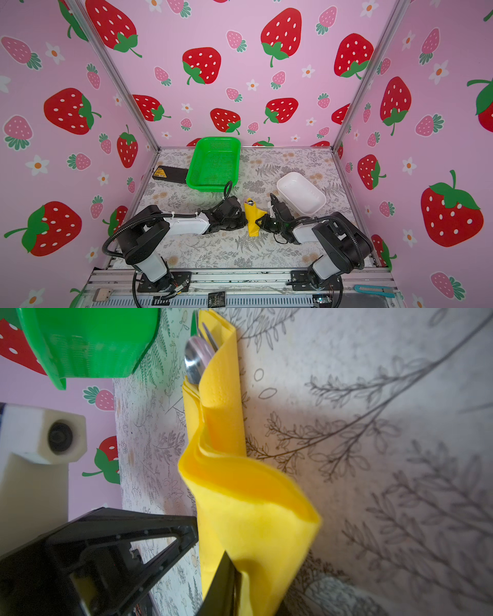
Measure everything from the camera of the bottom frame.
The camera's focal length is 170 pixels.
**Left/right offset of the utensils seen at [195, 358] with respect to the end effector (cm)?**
left by 2.4

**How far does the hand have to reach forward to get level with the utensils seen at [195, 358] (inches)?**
1.7

